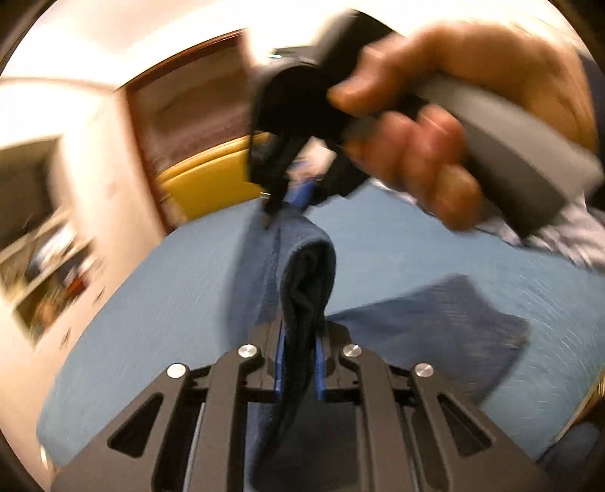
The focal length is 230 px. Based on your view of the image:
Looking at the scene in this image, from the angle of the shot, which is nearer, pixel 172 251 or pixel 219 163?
pixel 172 251

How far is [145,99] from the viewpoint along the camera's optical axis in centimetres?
226.8

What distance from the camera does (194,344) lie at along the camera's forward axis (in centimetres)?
44.5

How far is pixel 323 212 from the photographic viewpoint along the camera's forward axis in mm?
1053

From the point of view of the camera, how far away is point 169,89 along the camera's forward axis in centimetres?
239.3

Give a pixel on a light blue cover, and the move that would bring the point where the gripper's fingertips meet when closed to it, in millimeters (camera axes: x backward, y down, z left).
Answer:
[151,303], offset (-524, 147, 506)

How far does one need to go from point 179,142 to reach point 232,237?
2825 mm

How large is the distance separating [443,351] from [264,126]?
34.1cm

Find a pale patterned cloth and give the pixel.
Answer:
(566, 234)

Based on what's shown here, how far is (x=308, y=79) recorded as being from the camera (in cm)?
9.4

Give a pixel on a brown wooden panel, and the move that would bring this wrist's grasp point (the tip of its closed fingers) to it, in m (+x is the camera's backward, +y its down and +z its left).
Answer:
(189, 110), offset (-2.540, -2.042, 1.641)

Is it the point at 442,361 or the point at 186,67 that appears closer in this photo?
the point at 442,361

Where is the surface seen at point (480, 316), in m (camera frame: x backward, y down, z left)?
(-0.284, 0.107, -0.282)

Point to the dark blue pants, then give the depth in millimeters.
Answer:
[435,322], 316 millimeters

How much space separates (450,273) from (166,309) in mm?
773

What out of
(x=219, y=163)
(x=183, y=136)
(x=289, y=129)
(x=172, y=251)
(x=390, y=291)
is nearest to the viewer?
(x=289, y=129)

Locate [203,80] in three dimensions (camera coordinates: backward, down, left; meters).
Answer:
(-2.461, -2.382, 1.400)

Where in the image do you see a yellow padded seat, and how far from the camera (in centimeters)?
(212, 182), 155.9 centimeters

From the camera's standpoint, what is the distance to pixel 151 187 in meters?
2.251

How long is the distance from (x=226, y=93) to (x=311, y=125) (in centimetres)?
347.4

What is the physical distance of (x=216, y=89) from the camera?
2594 millimetres

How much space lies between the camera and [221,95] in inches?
104.46
